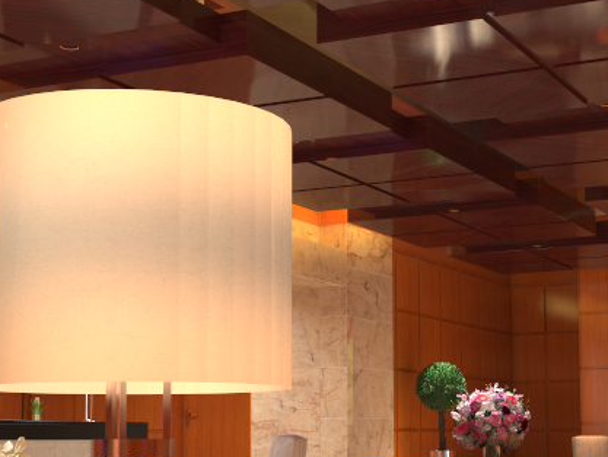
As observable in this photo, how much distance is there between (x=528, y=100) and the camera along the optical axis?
9009mm

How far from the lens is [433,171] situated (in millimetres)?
11401

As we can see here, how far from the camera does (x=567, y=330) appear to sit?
21.0 m

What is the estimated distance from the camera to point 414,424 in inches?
690

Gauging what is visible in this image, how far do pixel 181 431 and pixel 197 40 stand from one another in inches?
423

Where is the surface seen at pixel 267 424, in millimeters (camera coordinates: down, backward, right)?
(2355, -15496, -438)

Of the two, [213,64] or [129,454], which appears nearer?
[129,454]

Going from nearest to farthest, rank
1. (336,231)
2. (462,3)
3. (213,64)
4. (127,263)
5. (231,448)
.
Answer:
(127,263) < (462,3) < (213,64) < (336,231) < (231,448)

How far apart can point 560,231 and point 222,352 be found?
13730 millimetres

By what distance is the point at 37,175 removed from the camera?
1253mm

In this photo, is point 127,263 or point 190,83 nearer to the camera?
point 127,263

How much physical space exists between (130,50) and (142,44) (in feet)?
0.51

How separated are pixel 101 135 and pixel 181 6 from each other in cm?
665

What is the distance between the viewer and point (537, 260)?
55.9ft

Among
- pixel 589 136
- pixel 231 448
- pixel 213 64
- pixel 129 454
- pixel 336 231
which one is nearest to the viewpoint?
pixel 129 454

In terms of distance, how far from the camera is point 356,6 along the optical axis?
24.3 ft

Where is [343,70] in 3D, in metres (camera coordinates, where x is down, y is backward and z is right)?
(-1.11, -9.21, 0.28)

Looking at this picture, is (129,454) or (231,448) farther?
(231,448)

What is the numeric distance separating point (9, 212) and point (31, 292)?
9 cm

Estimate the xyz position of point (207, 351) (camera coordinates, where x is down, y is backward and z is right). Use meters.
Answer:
(0.12, -1.23, -0.09)

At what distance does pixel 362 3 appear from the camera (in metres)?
7.36

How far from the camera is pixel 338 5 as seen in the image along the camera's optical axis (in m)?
7.38

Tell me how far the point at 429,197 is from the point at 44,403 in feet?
27.6
